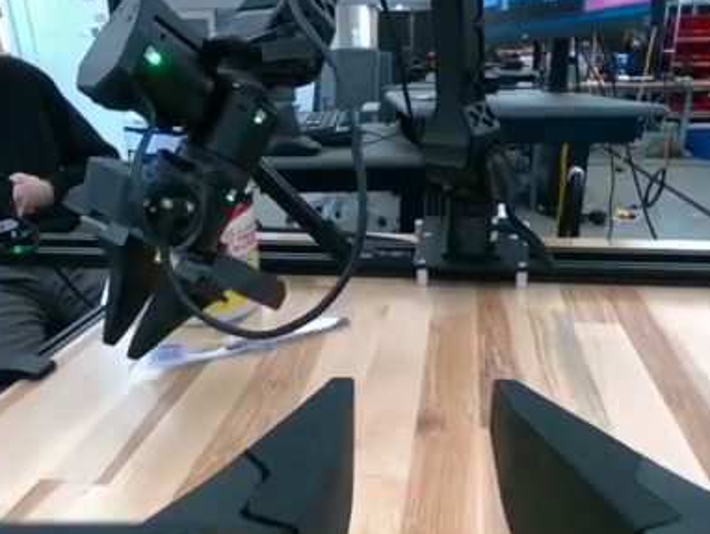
How far do I shift left or right to line up with the white toothbrush at (244,341) in m? No need to be exact. Answer: left by 0.12
What's the approach-axis offset to the white toothbrush at (244,341) from the fingertips in m? No need to be exact. Leave out the unit. Answer: 0.39
